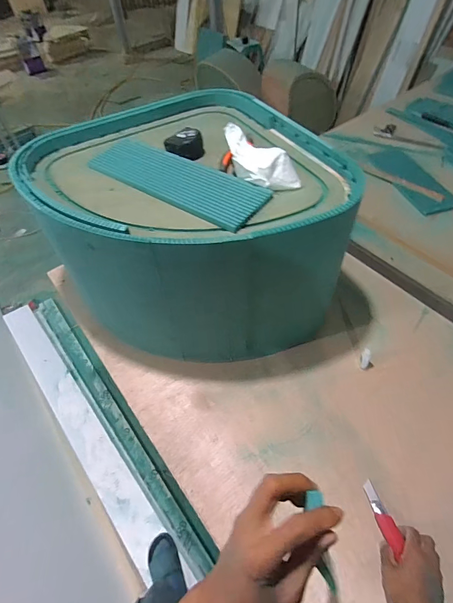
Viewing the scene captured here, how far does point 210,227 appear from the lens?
23.76 inches

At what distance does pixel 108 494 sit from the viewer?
1378mm

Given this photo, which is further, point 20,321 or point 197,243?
point 20,321

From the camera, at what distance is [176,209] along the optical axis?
24.94 inches

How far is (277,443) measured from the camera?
725 millimetres

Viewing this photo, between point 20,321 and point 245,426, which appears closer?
point 245,426

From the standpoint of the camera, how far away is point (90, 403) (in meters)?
1.610

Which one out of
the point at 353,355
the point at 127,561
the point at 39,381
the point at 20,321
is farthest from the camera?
the point at 20,321

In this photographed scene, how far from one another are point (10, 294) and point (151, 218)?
6.343 ft

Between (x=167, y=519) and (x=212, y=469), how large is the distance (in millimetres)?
796

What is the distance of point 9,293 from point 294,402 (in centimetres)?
205.5

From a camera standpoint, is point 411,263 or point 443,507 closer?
point 443,507

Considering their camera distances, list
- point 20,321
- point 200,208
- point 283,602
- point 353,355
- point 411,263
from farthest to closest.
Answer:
point 20,321, point 411,263, point 353,355, point 200,208, point 283,602

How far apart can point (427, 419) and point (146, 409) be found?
0.625 meters

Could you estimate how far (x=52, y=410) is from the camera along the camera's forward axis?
1.598m

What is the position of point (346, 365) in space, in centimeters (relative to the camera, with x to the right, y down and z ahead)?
(29.2, 15.5, 82.9)

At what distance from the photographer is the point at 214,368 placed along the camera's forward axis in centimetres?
84.6

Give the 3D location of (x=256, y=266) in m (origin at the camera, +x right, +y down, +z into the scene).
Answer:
(0.052, -0.062, 0.600)

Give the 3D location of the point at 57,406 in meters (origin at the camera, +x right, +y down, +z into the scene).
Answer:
(-0.794, 0.494, 1.602)

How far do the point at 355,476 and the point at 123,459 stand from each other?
1102 millimetres

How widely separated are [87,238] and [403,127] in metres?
1.513

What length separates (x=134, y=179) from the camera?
70.5 centimetres

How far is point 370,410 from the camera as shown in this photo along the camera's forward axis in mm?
751
